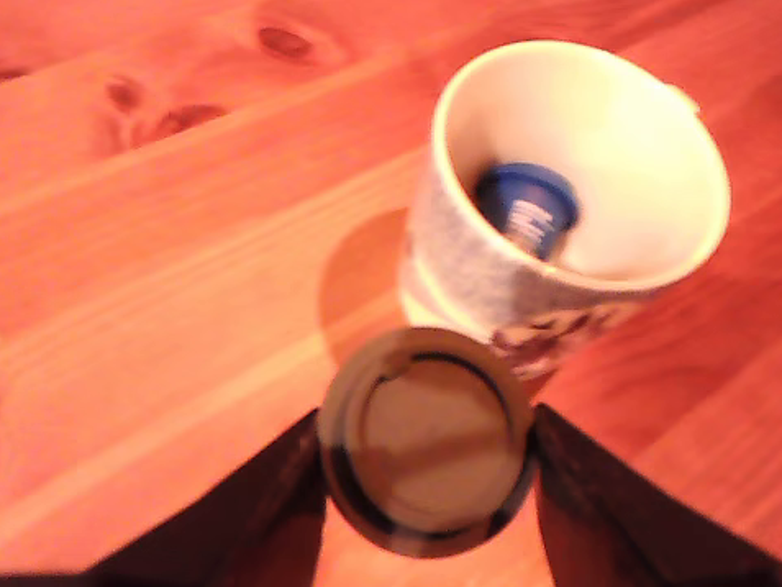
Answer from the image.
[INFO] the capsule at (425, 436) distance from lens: 4.6 inches.
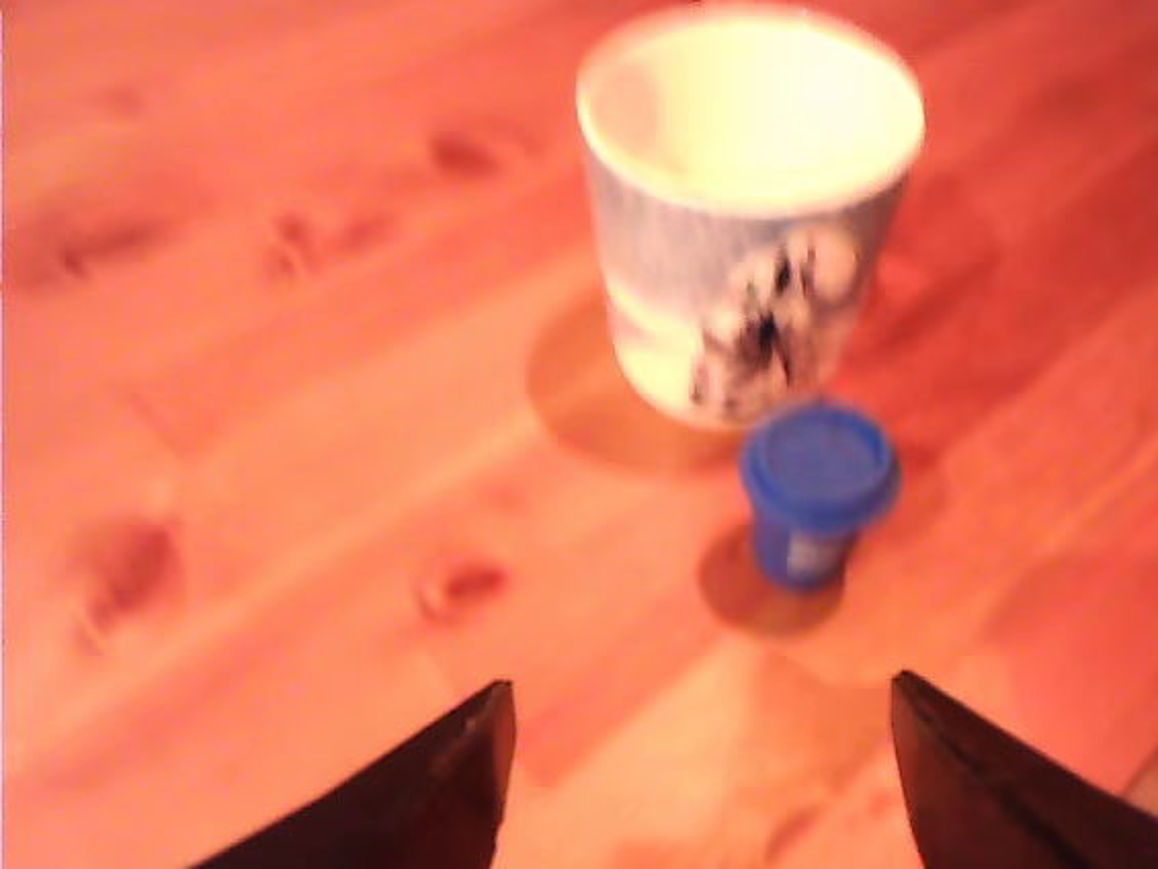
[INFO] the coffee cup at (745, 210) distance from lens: 7.9 inches.
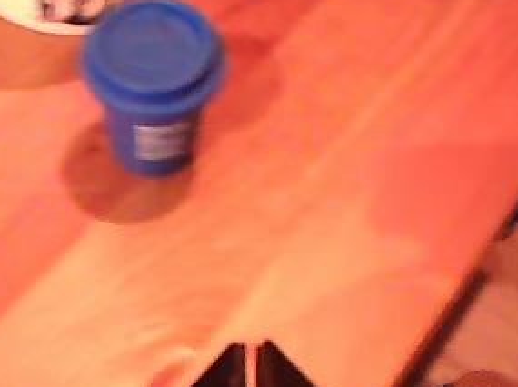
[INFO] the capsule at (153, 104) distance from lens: 7.7 inches.
